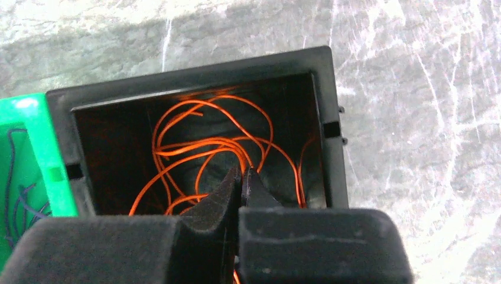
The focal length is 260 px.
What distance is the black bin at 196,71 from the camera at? approximately 10.5 centimetres
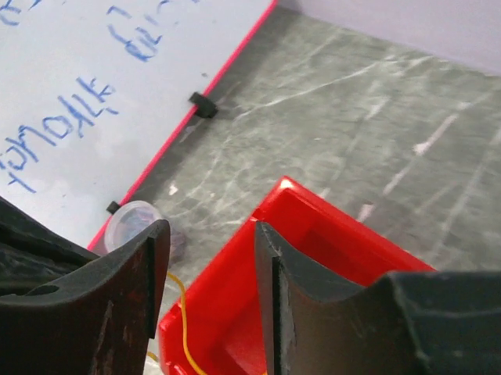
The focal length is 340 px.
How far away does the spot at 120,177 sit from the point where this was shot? approximately 36.4 centimetres
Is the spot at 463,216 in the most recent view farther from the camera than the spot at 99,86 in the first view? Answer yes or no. yes
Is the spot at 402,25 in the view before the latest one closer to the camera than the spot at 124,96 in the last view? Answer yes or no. yes
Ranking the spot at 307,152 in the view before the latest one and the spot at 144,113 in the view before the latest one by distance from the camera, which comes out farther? the spot at 144,113 in the view before the latest one
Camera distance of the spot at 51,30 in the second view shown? approximately 32.6 centimetres
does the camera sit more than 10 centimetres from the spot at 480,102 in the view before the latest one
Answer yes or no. yes
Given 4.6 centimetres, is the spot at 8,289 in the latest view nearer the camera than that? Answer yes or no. no
